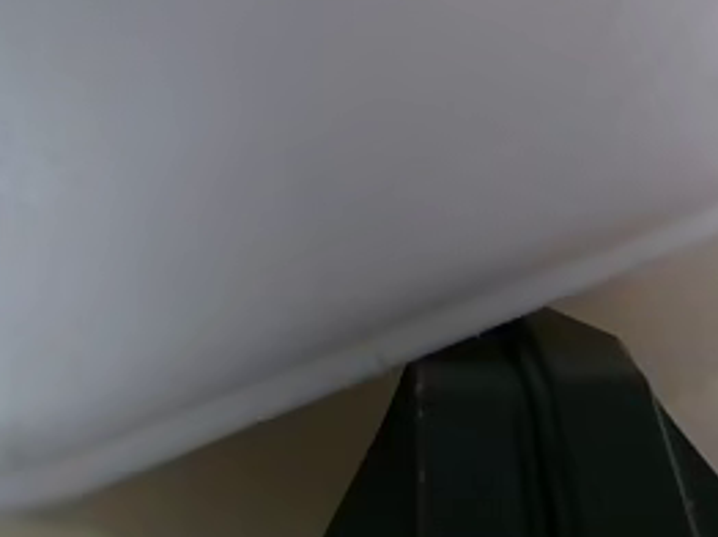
how far away is the spot at 204,275 from the spot at 554,404
(in cm) Just the number.
=> 2.6
How far back from the lens is the spot at 204,275 (cm)? Just the number.
=> 7.6
What depth does the camera see the spot at 119,387 at (cm)? Just the number.
=> 7.4
